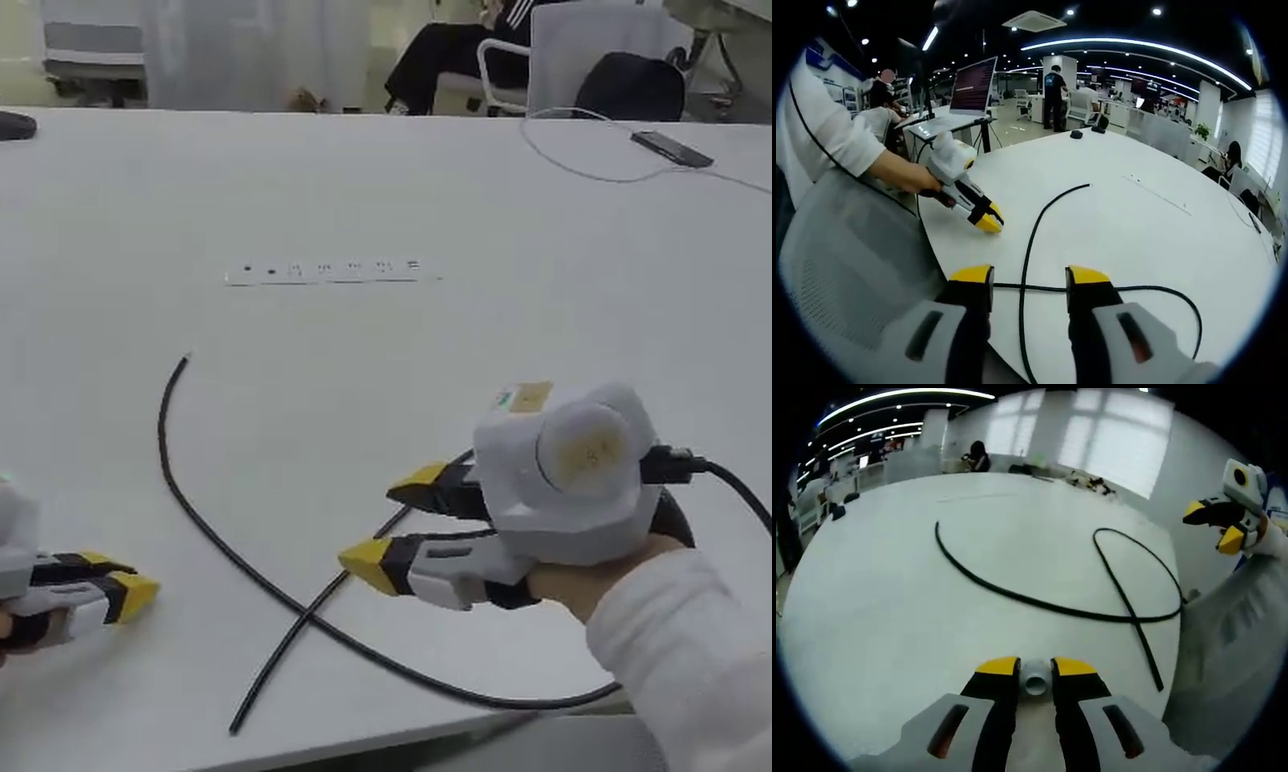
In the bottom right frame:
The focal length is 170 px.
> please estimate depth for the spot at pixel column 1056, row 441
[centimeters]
210.7 cm.
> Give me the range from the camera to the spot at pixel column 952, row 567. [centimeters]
19.3 cm.
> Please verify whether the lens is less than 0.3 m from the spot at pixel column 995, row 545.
Yes.
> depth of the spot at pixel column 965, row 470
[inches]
84.3 in.
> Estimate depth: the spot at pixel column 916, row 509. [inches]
12.4 in.
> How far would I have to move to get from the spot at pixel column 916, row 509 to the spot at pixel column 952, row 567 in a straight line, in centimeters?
27.4 cm.
